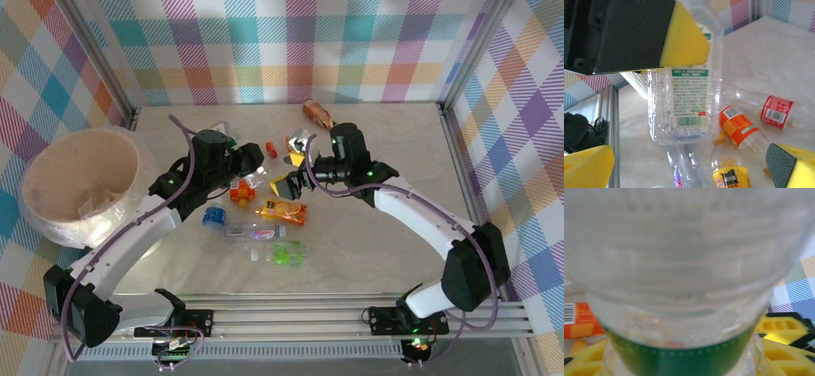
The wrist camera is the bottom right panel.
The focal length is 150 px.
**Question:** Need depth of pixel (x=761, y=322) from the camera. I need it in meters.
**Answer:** It's roughly 0.160 meters from the lens.

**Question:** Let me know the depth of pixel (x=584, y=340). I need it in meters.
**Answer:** Pixel (x=584, y=340) sits about 0.244 meters away.

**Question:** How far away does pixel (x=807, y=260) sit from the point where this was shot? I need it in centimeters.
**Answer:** About 66.5 centimeters.

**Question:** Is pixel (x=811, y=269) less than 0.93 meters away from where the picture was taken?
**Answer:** yep

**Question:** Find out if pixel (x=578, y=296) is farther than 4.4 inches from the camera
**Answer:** yep

